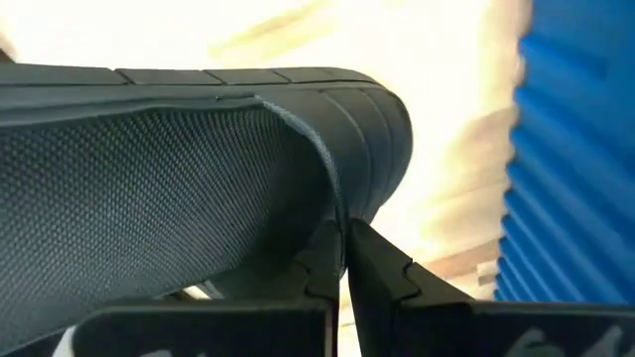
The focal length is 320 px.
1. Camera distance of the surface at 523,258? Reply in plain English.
The camera is separated from the surface at 523,258 by 25.7 cm.
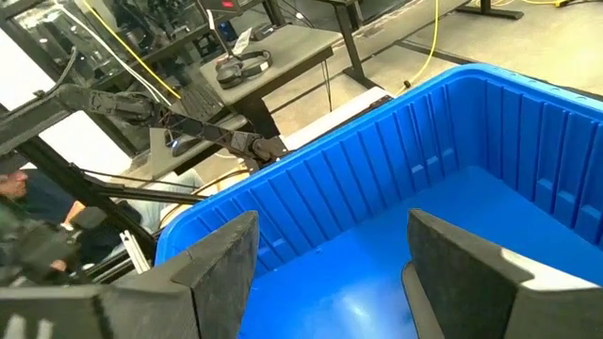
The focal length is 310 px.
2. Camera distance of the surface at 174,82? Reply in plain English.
The camera is separated from the surface at 174,82 by 350.5 cm.
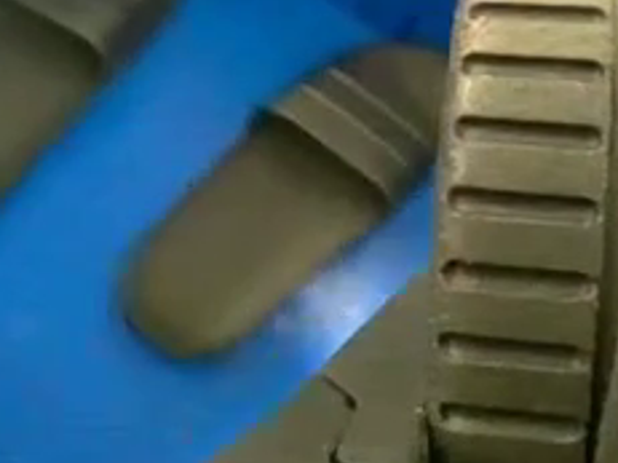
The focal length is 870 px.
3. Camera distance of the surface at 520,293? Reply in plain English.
The camera is separated from the surface at 520,293 by 7.0 cm.
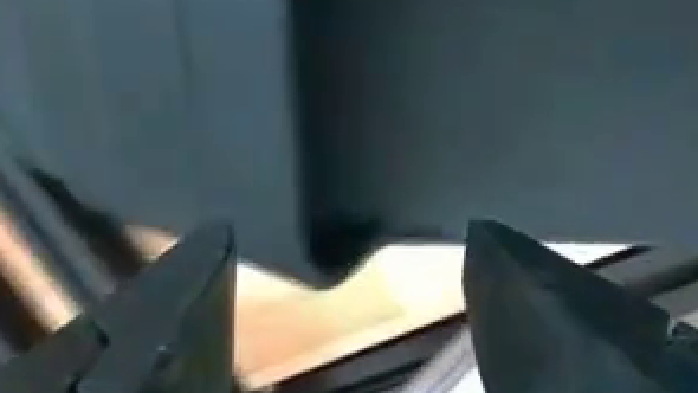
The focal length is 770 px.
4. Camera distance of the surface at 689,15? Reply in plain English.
The camera is separated from the surface at 689,15 by 13.9 cm.
